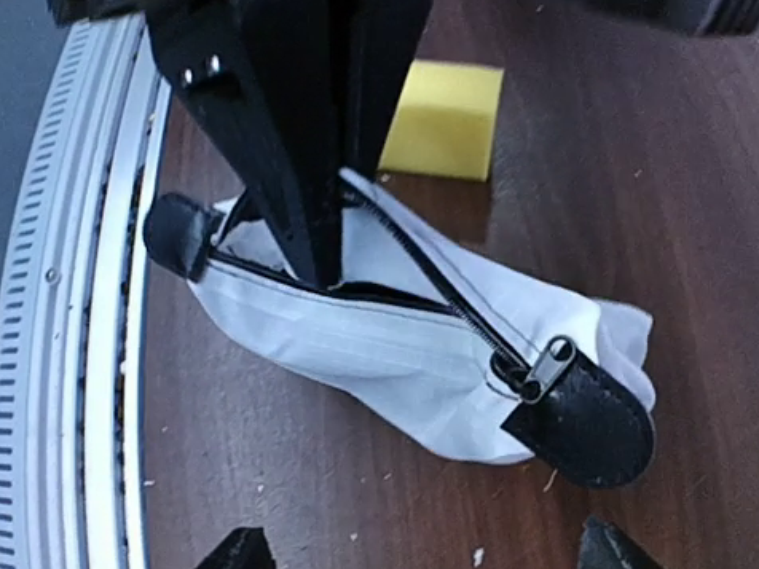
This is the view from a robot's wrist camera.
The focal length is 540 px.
Cutting away the image from the top down, is the yellow sponge block seen at x=442, y=131 gone before the white pouch seen at x=434, y=333?
Answer:
Yes.
Tearing strips off a print of this image starting at its bottom, which of the yellow sponge block seen at x=442, y=131 or the white pouch seen at x=434, y=333 is torn away first?
Answer:
The white pouch.
